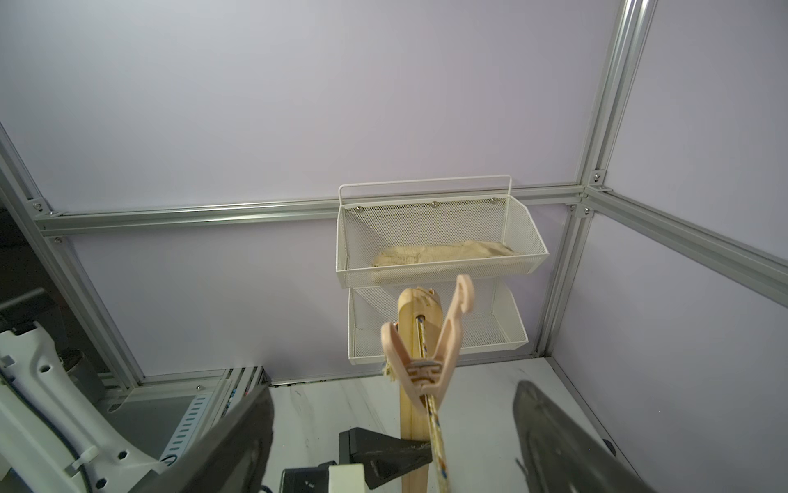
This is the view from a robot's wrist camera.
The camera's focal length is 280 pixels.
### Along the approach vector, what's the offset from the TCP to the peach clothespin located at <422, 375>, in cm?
2.6 centimetres from the fingertips.

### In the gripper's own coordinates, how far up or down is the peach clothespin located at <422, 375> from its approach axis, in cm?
Move 2.2 centimetres down.

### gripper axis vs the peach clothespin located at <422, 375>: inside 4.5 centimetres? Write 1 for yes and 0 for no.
1

